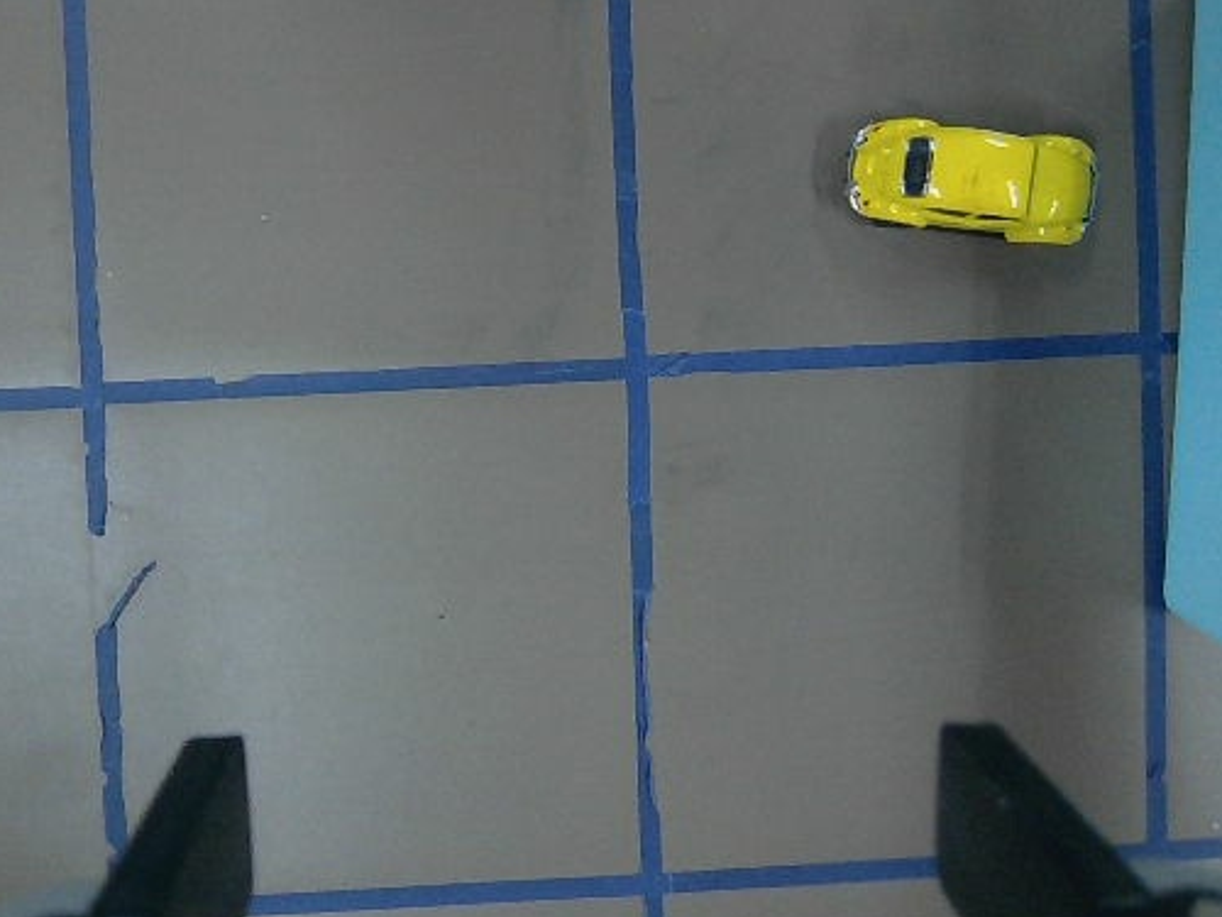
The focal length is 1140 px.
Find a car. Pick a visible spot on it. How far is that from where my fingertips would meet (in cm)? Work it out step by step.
Where the fingertips would meet: at (584, 754), depth ≈ 16.0 cm
Car: at (973, 182), depth ≈ 47.9 cm
Forward = object depth − fingertip depth = 47.9 − 16.0 = 31.9 cm
Right of the fingertips ≈ 18.7 cm
Down from the fingertips ≈ -12.6 cm
Distance = √(forward² + right² + down²) = √(31.9² + 18.7² + (-12.6)²) = 39.1 cm
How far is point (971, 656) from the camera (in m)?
0.53
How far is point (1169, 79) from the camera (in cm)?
51.8
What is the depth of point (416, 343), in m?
0.52
